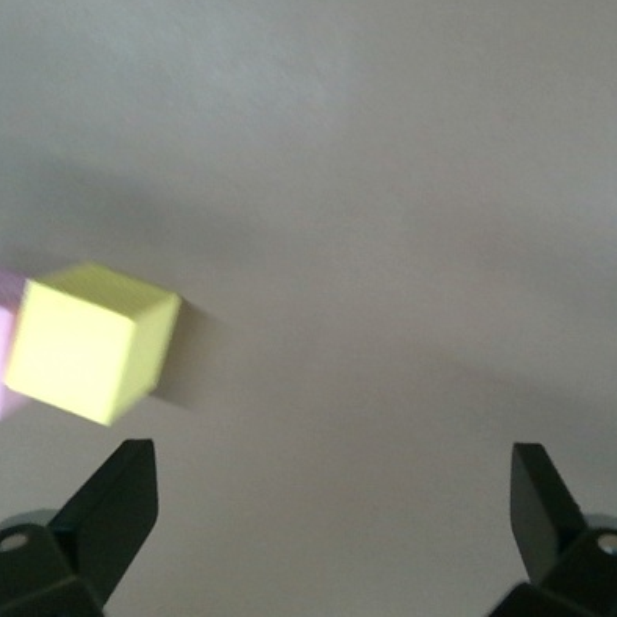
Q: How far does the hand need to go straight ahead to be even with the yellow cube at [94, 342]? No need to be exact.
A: Around 15cm forward.
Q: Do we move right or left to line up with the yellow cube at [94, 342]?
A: Left!
